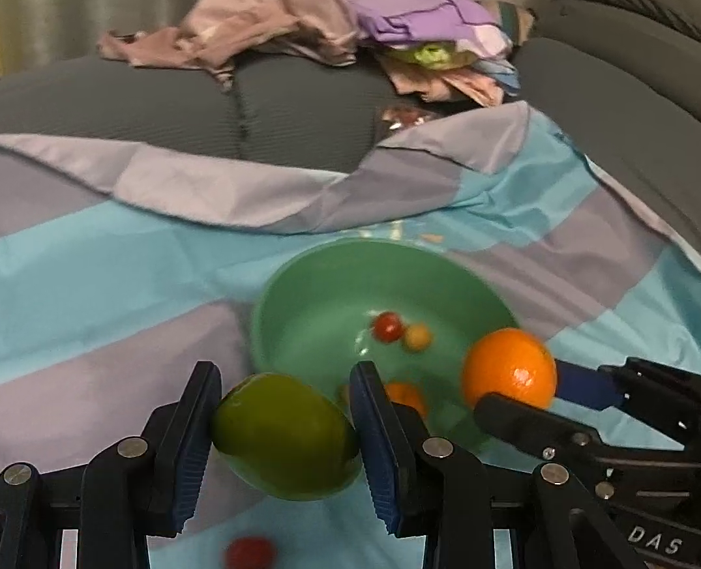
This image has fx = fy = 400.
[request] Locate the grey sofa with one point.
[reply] (135, 109)
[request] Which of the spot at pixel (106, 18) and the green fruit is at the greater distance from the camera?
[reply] spot at pixel (106, 18)
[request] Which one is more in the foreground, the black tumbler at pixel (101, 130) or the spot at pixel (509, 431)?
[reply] Can't see any black tumbler
